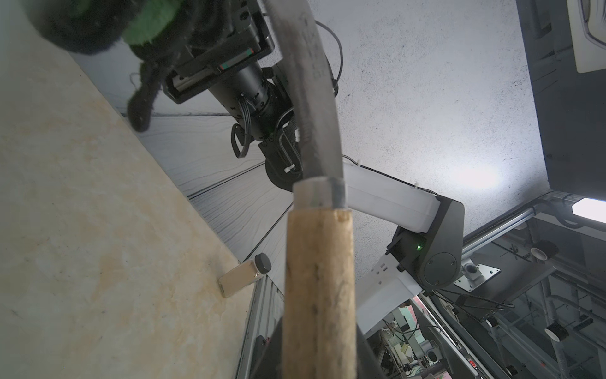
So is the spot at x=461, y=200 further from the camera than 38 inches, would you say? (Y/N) N.
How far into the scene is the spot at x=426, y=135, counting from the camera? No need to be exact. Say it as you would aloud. Twenty-three inches.
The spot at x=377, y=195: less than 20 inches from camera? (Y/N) Y.
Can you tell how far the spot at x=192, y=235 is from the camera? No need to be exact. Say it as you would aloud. Eighteen inches.
